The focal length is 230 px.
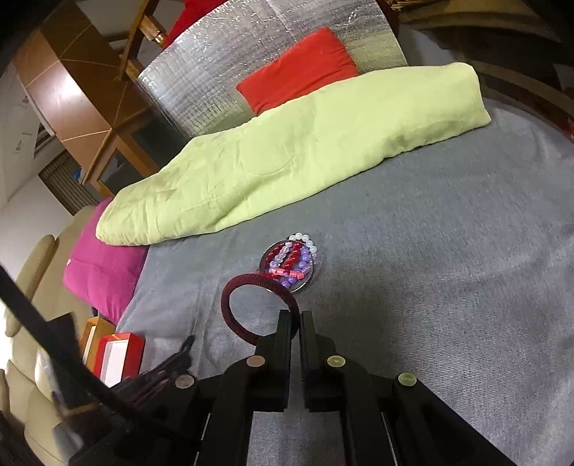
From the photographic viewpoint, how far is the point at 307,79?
63.6 cm

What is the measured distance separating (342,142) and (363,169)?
1.96 inches

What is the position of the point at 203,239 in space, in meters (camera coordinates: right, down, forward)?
(-0.166, 0.010, 0.437)

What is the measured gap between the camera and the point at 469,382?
0.297 ft

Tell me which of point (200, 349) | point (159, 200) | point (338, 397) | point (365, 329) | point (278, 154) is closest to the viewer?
point (338, 397)

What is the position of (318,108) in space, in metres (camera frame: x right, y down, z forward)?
(0.052, -0.212, 0.347)

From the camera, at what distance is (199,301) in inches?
12.24

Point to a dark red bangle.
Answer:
(247,292)

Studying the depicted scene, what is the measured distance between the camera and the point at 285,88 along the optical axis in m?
0.676

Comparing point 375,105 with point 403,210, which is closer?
point 403,210

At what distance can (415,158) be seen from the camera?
0.267 m

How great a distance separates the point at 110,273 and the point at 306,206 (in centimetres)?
54.8

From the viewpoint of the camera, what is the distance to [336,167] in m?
0.311

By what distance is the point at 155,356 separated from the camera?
282mm

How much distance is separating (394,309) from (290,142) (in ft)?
0.958

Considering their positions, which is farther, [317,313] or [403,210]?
[403,210]

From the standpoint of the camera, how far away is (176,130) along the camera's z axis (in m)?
0.902

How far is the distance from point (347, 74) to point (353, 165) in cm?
51.2
